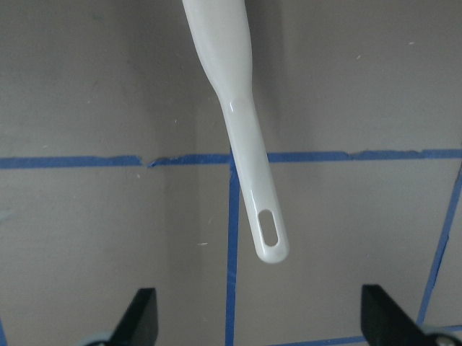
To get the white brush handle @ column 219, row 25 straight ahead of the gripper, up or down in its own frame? up
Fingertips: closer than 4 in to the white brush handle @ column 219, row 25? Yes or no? no
